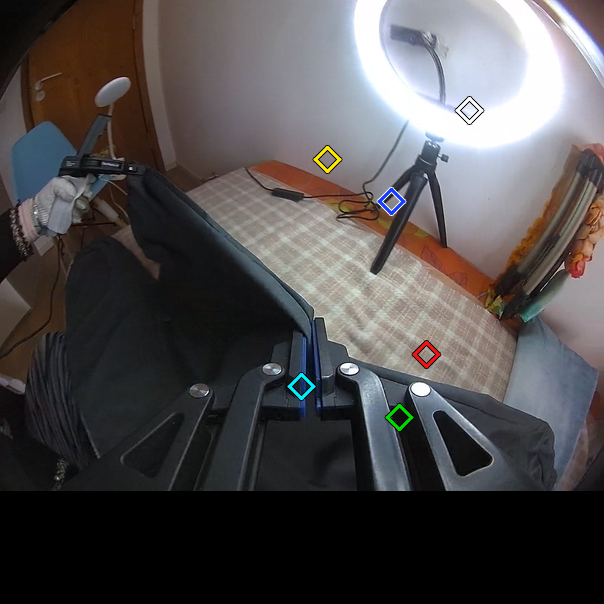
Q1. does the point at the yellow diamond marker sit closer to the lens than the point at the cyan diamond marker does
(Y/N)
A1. N

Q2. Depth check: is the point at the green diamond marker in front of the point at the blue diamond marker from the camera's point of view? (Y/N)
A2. Y

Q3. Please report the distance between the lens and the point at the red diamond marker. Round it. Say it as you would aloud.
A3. twenty-five centimetres

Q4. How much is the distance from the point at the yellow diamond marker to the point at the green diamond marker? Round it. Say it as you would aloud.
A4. fifty-two centimetres

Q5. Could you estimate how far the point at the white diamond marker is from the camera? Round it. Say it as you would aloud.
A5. eighteen centimetres

